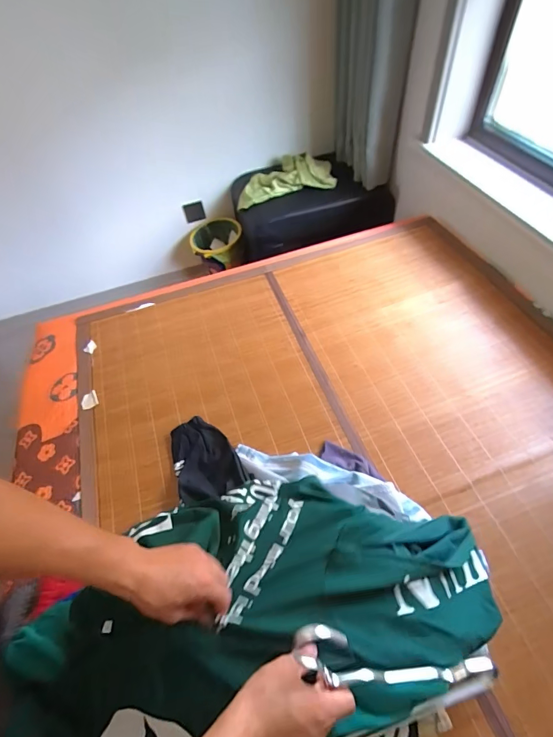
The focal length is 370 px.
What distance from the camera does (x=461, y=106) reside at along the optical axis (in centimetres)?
137.0

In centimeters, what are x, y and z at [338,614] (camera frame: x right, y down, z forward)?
(8.0, 31.8, 47.3)

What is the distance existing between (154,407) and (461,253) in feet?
3.580

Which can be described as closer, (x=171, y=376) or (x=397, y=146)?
(x=171, y=376)

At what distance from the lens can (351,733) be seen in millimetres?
438

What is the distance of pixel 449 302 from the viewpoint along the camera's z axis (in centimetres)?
104.7

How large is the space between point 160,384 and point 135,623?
51.2 cm

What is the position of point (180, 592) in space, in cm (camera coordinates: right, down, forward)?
(-11.2, 25.9, 42.4)

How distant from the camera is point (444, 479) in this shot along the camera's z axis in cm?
75.3

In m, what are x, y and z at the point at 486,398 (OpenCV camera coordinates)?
(0.491, 0.071, 0.857)

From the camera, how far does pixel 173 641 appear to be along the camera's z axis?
0.475 metres

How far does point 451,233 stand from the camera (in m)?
1.329

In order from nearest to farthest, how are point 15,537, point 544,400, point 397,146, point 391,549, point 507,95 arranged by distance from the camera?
1. point 15,537
2. point 391,549
3. point 544,400
4. point 507,95
5. point 397,146

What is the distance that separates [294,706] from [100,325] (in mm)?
978

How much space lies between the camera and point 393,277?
1.129 metres

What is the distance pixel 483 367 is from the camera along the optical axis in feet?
2.956

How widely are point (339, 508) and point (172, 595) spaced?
0.887 ft

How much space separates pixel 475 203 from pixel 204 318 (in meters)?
1.039

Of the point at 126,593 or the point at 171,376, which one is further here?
the point at 171,376

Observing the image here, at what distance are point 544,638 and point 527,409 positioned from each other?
17.50 inches

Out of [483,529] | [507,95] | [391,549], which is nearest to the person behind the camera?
[391,549]

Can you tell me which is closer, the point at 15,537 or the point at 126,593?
the point at 15,537

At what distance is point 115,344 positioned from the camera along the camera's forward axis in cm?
102.2
